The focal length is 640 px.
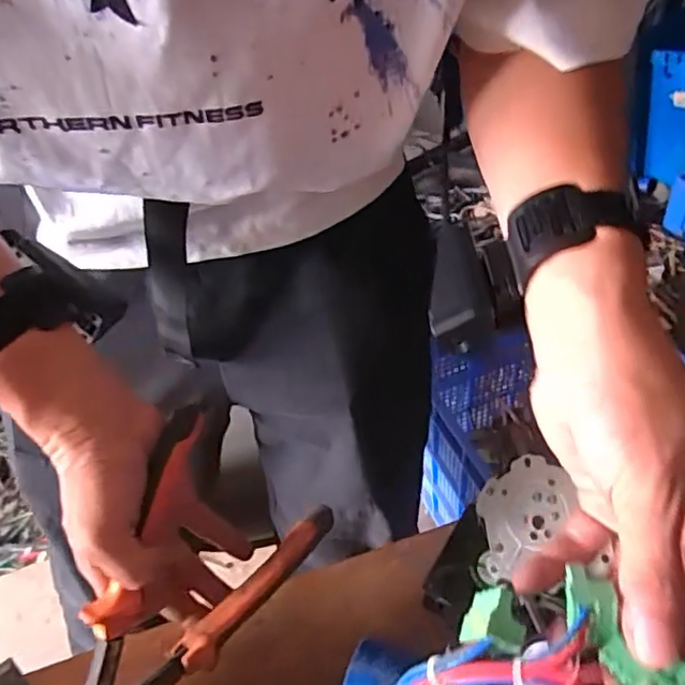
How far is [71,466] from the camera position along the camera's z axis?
34.5 centimetres

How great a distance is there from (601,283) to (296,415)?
0.364 m

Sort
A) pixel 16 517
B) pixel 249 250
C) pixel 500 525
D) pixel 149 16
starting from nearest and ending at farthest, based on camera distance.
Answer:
pixel 149 16, pixel 500 525, pixel 249 250, pixel 16 517

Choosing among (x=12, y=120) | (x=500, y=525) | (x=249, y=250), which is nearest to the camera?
(x=12, y=120)

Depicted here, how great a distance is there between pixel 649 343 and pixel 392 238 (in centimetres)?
29.8

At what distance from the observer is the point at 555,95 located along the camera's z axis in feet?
1.005

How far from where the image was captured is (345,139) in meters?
0.336

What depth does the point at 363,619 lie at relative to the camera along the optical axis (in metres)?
0.448

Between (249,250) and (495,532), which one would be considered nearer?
(495,532)

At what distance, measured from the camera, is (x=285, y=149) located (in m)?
0.318

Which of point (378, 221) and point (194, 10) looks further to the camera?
point (378, 221)

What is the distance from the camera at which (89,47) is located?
0.811 feet

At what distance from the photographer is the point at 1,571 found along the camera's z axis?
1.325m

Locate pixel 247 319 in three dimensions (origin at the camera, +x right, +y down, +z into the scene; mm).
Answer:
(-76, -18, 514)

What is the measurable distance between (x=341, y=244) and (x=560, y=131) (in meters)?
0.224

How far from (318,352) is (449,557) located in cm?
18.7

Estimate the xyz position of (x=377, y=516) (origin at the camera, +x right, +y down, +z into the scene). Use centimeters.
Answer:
(3.5, 16.9, 61.6)

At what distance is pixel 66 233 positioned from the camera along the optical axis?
45.5 cm

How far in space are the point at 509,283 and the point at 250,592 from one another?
260 mm

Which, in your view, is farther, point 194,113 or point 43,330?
point 43,330

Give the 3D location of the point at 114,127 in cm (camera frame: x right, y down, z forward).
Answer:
(-9.7, -9.2, 27.8)

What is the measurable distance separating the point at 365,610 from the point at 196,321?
0.253m

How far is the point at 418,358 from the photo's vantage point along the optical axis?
585mm
